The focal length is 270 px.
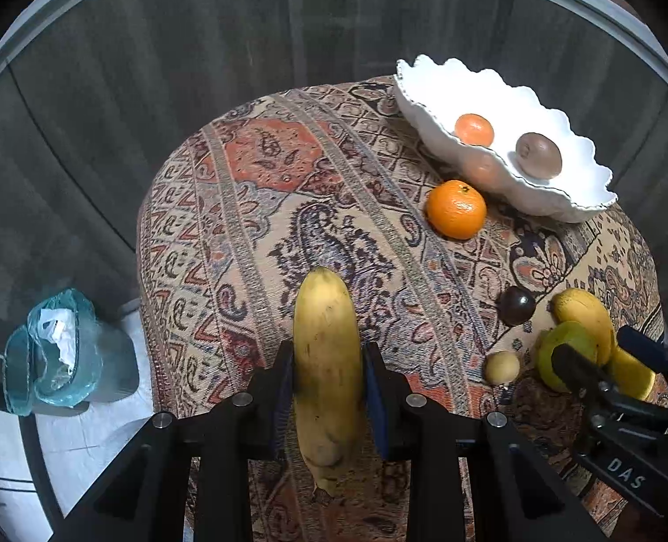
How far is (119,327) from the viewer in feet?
1.96

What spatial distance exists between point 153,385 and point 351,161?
0.810ft

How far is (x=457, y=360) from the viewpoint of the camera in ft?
0.50

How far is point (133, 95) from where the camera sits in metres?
0.24

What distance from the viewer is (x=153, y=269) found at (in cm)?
17.9

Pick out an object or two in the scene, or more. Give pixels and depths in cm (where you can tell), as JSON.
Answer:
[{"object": "yellow banana", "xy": [324, 355], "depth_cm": 10.0}, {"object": "blue-green bag", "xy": [57, 351]}, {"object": "small pale fruit", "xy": [502, 366], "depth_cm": 13.5}, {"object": "patterned table", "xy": [260, 209], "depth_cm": 20.6}]

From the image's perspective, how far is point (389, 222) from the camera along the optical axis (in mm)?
205

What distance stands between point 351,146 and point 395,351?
19.8cm

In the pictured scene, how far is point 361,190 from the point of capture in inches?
8.69

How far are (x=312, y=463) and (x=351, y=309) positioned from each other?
0.228 ft

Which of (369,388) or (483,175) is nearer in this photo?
(369,388)

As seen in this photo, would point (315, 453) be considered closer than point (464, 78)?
Yes

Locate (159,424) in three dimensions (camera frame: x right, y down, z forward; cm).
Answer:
(-5.1, 4.5, 5.8)

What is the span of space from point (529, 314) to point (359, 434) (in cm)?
14.3

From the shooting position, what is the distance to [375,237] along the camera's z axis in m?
0.20

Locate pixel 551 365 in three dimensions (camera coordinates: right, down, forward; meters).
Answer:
(0.140, 0.059, 0.125)

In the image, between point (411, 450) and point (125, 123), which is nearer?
point (411, 450)

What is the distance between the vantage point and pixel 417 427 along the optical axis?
0.223 feet
